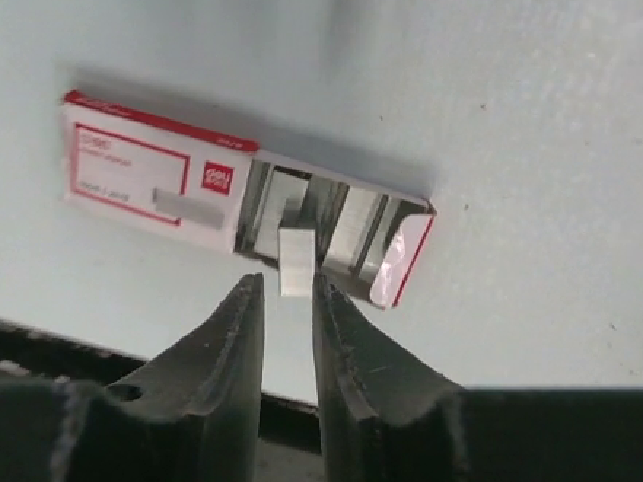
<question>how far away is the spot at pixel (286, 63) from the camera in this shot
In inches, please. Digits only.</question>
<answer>6.9</answer>
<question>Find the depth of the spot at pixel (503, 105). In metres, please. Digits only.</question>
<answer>0.169</answer>
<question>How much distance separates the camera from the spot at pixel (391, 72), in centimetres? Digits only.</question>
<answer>17.1</answer>
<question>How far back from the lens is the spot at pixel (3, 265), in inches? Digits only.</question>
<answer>9.2</answer>
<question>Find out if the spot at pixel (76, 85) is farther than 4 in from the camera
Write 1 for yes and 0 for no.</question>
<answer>1</answer>
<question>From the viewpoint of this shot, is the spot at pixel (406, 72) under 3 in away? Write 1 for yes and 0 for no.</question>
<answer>0</answer>
